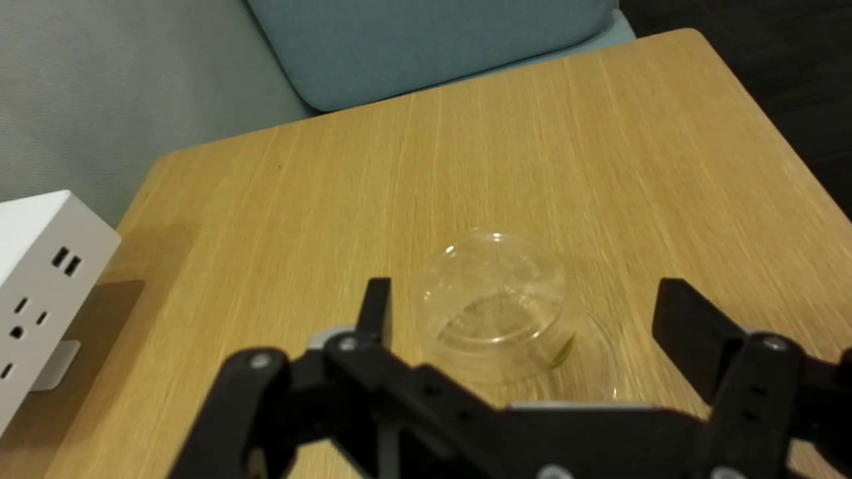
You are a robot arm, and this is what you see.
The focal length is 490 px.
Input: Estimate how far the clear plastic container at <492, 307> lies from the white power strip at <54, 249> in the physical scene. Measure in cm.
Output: ~25.3 centimetres.
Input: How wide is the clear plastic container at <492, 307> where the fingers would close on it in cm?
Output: ~10.3 centimetres.
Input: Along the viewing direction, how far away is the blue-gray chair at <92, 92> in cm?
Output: ~52.8 centimetres.
